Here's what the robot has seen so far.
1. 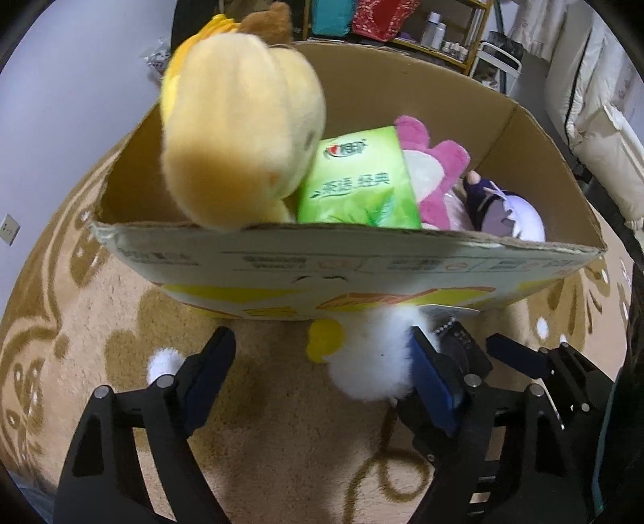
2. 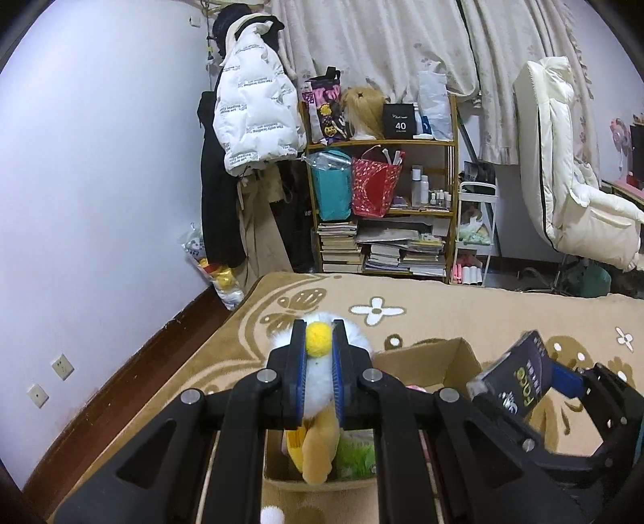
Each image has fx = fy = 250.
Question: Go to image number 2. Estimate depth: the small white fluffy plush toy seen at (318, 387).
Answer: 10.5 cm

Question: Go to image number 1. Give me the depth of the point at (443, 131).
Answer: 16.9 cm

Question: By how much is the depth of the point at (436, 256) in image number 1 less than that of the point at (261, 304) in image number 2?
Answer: 53.7 cm

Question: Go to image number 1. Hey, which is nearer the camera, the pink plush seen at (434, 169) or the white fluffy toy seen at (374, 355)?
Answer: the white fluffy toy

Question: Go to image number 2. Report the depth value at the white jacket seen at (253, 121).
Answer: 76.9 cm

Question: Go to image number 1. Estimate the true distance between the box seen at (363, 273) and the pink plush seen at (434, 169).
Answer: 11.0 cm

